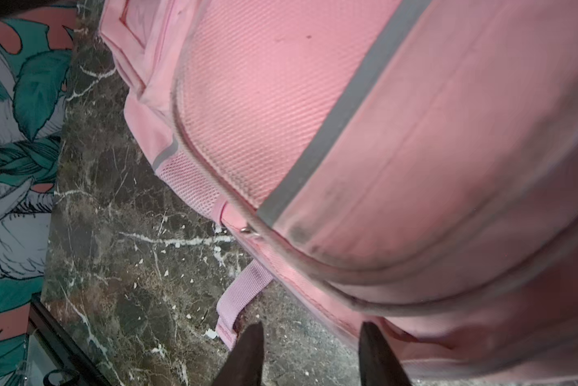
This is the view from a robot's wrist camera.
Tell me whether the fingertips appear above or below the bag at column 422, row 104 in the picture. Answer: below
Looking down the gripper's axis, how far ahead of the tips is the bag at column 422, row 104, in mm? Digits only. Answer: 34
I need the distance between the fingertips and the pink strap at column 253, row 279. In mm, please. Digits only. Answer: 146
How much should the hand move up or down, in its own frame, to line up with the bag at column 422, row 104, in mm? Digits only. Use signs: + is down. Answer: -67
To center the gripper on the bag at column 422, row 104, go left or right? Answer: right
